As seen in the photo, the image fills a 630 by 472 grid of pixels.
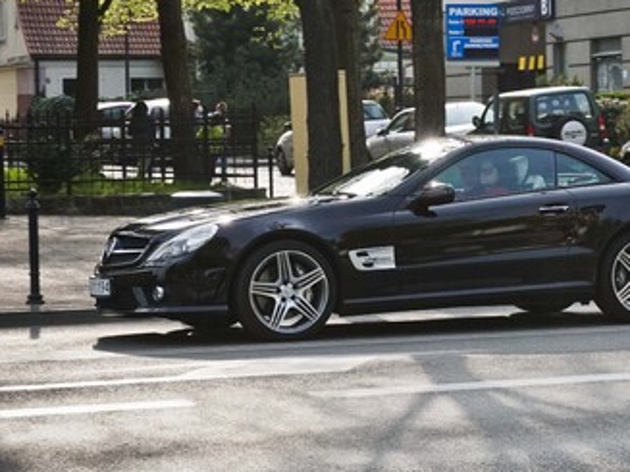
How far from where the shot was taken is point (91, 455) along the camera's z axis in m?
8.62

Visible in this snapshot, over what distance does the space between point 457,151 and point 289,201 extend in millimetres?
1264

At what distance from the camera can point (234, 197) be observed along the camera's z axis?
97.7ft

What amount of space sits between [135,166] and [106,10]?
44.8ft

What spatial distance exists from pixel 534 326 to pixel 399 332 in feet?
3.25

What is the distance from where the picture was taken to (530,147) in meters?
14.1

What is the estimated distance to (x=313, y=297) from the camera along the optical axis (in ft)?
43.7

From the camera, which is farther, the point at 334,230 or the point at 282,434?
the point at 334,230

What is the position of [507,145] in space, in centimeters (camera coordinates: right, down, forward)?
(140, -66, 1404)

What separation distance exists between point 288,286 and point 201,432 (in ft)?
13.4

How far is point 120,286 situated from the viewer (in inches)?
530

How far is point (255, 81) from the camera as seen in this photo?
63.7 m

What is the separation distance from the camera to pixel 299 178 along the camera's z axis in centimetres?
2609

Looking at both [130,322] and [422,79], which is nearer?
[130,322]

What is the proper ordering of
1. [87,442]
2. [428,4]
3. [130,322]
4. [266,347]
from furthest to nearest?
[428,4]
[130,322]
[266,347]
[87,442]

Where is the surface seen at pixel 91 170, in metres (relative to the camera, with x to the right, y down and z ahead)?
(-3.40, -1.00, 29.74)

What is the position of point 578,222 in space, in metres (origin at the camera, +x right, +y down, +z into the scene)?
(1.90, -0.10, 13.91)

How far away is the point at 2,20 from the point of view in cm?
7819

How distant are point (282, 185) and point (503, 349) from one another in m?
27.3

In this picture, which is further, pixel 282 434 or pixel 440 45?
pixel 440 45

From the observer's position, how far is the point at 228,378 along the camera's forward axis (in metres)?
11.1

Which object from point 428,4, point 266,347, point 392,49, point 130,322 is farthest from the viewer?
point 392,49

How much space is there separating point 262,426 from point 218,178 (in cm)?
2454
